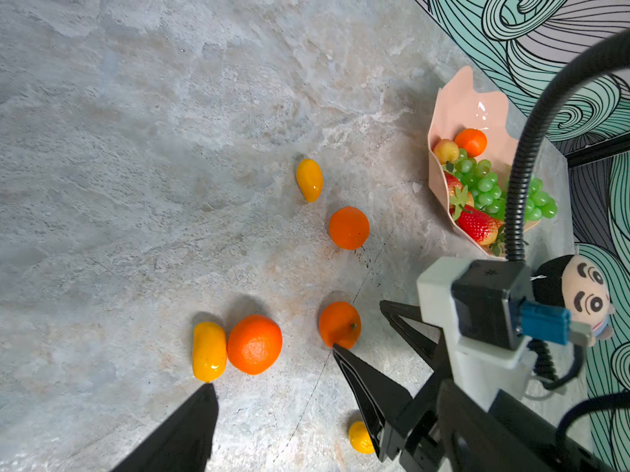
Looking at this photo, is the surface at (381, 39) farther from the camera than the surface at (552, 181)? Reply YES or NO. Answer: NO.
How far are the surface at (381, 39) and the surface at (244, 252) from each other? Answer: Approximately 34.6 cm.
Between the surface at (119, 364) and the surface at (352, 28), what's the distance? Answer: Approximately 41.8 cm.
What distance separates the surface at (134, 389) from the camera? Answer: Approximately 18.8 cm.
What depth does the camera see the surface at (352, 28) at? Answer: Approximately 35.1 cm.
